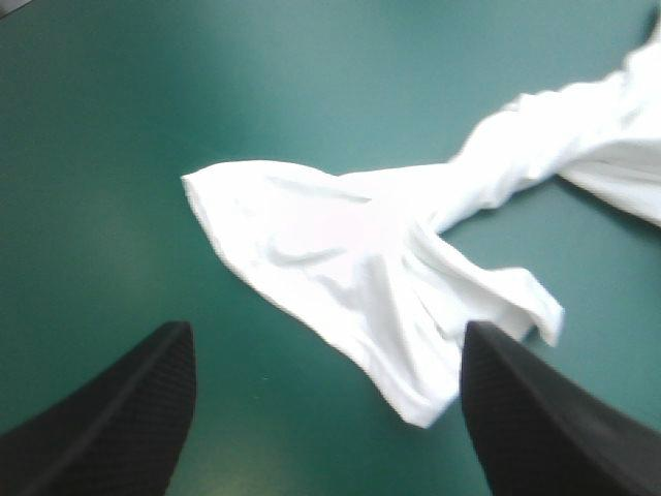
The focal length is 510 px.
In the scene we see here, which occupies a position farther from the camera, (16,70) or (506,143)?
(16,70)

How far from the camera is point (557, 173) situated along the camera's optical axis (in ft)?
1.172

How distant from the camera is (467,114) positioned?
1.252 feet

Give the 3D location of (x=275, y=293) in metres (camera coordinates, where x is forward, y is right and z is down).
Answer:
(0.371, -0.037, 0.052)

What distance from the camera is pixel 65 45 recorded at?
1.561 ft

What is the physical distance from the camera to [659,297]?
32.6cm

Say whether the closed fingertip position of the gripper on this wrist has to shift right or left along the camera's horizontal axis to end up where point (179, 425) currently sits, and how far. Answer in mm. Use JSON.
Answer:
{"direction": "left", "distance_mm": 33}

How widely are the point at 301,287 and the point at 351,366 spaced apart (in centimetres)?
6.5

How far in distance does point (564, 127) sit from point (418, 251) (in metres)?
0.135

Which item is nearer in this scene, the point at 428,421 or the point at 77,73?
the point at 428,421

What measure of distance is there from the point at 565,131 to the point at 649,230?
0.084 meters

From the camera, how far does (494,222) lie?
35.8 centimetres

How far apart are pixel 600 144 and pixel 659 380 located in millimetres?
155

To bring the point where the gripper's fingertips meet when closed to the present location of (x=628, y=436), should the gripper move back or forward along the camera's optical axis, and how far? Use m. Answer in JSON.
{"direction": "back", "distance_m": 0.048}

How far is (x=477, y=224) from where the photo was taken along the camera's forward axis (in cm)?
36.0

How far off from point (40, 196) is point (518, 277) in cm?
38.7

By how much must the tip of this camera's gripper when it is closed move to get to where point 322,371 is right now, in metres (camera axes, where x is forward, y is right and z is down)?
(0.236, -0.004, 0.072)

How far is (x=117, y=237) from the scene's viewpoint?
414 millimetres

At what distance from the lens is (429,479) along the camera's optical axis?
0.326 m

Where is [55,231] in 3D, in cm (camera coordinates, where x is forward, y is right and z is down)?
(42.7, -22.5, 0.8)

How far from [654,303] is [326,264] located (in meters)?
0.211

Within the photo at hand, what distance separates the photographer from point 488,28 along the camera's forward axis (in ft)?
1.299

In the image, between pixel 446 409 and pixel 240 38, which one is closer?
pixel 446 409

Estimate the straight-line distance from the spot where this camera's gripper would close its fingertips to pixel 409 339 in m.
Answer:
0.213

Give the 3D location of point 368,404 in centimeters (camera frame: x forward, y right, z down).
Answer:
(34.5, 2.8, 12.3)
